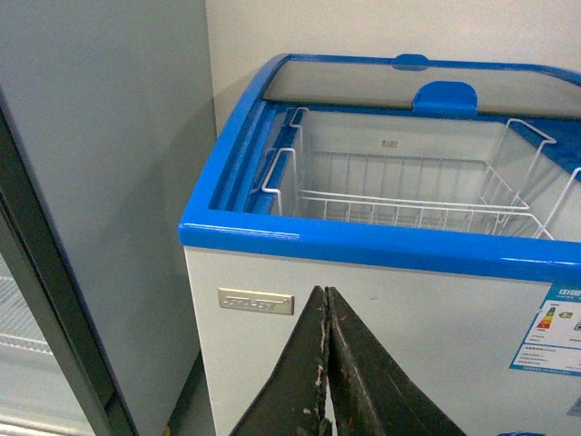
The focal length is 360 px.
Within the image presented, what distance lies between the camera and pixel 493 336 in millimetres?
324

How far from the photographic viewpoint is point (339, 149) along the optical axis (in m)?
0.804

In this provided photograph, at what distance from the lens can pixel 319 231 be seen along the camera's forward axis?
0.294 metres

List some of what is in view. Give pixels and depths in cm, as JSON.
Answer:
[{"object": "grey cabinet", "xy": [101, 182], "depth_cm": 49.4}]

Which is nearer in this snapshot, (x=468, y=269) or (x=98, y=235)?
(x=468, y=269)

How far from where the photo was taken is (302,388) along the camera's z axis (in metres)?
0.063

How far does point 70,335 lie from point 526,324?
52.5 cm

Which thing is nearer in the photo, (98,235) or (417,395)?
(417,395)

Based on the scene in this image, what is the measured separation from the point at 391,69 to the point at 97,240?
540mm

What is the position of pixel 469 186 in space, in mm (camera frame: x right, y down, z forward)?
(402, -82, 808)

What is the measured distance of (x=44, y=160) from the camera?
399 mm

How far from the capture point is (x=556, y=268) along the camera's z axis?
276 millimetres

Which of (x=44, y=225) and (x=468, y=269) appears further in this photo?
(x=44, y=225)

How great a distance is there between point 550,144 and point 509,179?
0.108 metres

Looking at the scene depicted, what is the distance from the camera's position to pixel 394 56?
758mm

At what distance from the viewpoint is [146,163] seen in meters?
0.598

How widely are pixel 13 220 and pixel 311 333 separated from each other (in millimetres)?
419

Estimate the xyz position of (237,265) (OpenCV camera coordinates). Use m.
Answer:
(-0.046, 0.037, 0.317)
